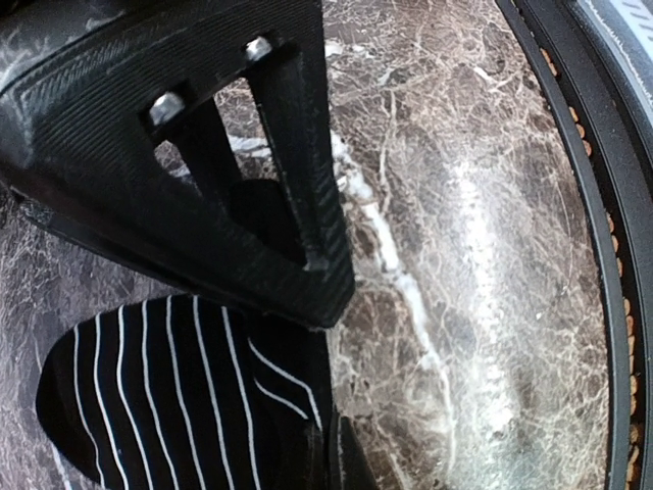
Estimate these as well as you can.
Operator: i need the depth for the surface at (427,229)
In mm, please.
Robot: 113 mm.
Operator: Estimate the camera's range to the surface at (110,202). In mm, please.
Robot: 39 mm.
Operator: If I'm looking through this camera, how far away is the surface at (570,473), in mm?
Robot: 80 mm.
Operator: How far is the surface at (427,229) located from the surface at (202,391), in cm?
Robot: 9.3 cm.
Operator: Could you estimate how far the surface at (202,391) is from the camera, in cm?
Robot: 10.7 cm.
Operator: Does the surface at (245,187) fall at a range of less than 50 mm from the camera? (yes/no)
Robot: No.
